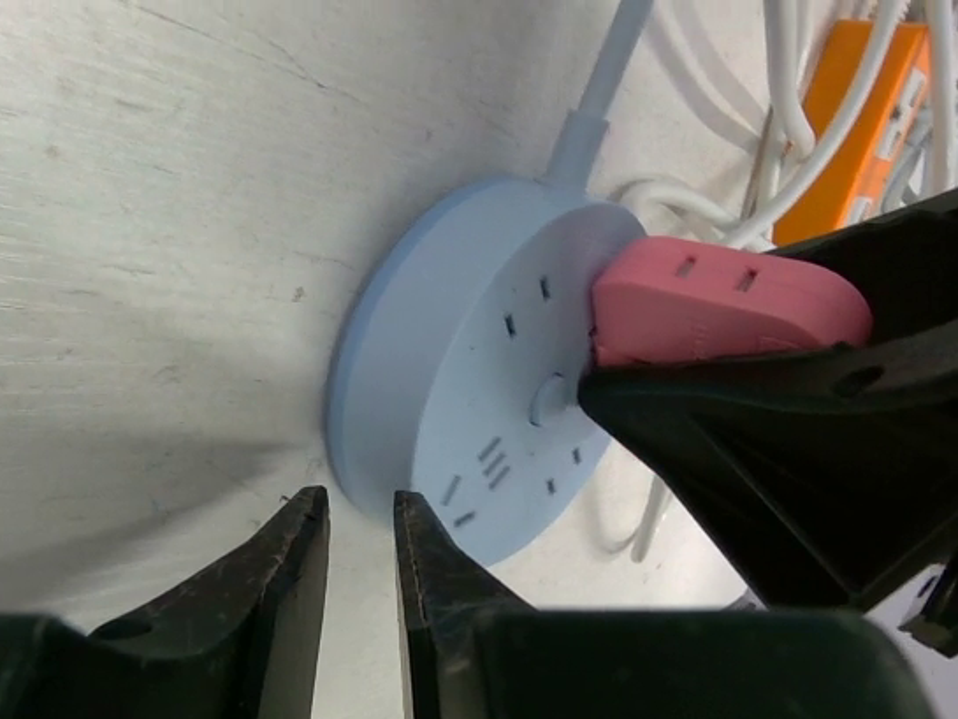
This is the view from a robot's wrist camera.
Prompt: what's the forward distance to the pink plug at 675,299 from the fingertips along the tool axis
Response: about 3.4 cm

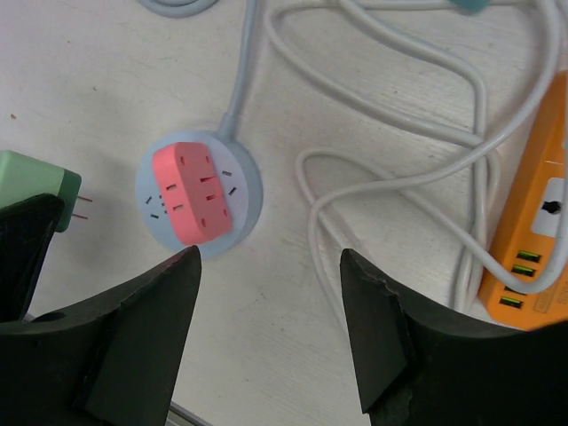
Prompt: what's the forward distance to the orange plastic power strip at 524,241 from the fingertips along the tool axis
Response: about 3.9 cm

